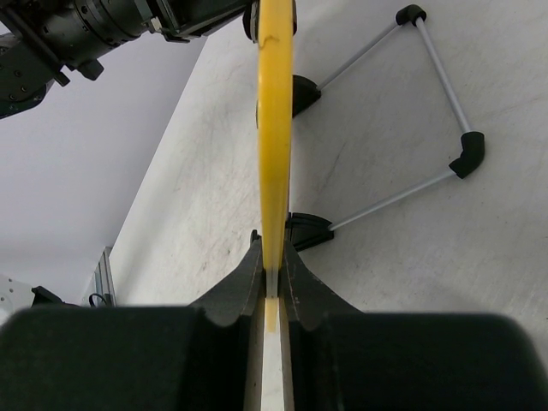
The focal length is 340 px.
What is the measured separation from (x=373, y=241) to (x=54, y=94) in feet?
2.472

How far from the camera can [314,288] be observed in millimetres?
91

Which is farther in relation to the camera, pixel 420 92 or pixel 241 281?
pixel 420 92

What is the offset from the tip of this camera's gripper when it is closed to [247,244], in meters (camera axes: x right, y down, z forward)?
(-0.025, 0.017, 0.184)

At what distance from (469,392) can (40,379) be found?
0.037 meters

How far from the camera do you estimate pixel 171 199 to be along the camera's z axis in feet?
1.862

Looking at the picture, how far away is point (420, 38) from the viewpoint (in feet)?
0.794

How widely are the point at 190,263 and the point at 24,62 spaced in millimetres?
264

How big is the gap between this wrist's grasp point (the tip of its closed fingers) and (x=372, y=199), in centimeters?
10.7

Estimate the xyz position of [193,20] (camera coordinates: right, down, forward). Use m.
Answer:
(-0.070, -0.163, 0.285)

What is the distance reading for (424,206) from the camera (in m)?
0.196

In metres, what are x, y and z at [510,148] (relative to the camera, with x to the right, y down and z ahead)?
(0.121, -0.031, 0.169)

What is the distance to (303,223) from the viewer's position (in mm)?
255

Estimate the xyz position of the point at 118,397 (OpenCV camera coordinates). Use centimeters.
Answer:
(-1.3, 1.6, 2.8)

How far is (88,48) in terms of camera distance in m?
0.315

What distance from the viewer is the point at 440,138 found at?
0.663ft

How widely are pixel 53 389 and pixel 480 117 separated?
0.219m

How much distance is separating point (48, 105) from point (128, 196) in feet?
0.832

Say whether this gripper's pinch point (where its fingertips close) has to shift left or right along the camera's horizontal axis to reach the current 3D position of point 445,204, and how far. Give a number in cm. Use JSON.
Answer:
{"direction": "right", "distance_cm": 9.7}

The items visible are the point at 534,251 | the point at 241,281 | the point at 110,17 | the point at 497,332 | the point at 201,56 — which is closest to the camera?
the point at 497,332

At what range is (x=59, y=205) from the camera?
755mm

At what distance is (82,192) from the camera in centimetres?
77.1

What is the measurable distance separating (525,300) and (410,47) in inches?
7.47

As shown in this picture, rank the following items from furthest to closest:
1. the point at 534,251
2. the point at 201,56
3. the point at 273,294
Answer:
the point at 201,56 → the point at 534,251 → the point at 273,294

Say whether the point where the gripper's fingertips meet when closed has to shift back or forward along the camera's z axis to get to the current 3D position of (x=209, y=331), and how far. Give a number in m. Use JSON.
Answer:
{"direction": "back", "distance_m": 0.111}

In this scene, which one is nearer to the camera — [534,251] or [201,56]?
[534,251]

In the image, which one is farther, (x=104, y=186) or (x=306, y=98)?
(x=104, y=186)
